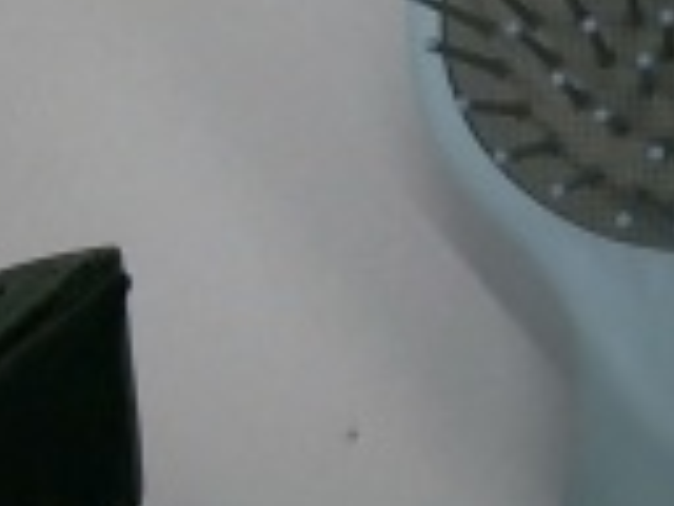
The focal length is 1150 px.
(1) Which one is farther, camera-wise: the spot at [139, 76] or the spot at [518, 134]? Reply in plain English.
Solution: Looking at the spot at [139, 76] and the spot at [518, 134], the one further back is the spot at [139, 76].
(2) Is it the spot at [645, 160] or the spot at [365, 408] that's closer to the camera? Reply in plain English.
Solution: In the comparison between the spot at [645, 160] and the spot at [365, 408], the closer to the camera is the spot at [645, 160].
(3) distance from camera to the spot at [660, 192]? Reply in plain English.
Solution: From the viewpoint of this photo, the spot at [660, 192] is 12.9 centimetres away.
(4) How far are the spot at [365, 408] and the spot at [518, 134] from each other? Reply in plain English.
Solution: Between the spot at [365, 408] and the spot at [518, 134], the distance is 4.5 centimetres.
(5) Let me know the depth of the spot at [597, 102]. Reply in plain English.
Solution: Looking through the camera, the spot at [597, 102] is about 13.1 centimetres away.
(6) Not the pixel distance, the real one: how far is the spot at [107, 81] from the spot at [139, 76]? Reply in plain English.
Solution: The vector from the spot at [107, 81] to the spot at [139, 76] has a length of 0.5 centimetres.
